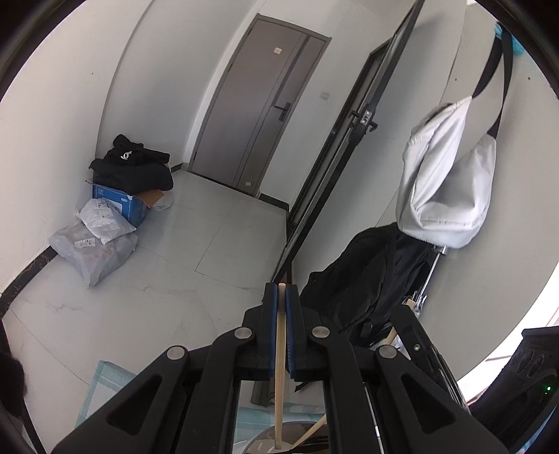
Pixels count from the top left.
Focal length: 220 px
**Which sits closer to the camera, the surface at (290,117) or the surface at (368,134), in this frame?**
The surface at (368,134) is closest.

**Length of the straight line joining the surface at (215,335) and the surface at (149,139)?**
Somewhere around 139.7 centimetres.

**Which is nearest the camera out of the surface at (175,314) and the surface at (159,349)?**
Closer: the surface at (159,349)

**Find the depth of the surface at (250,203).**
That's 214.3 centimetres.

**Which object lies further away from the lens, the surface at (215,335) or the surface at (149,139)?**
The more distant is the surface at (149,139).

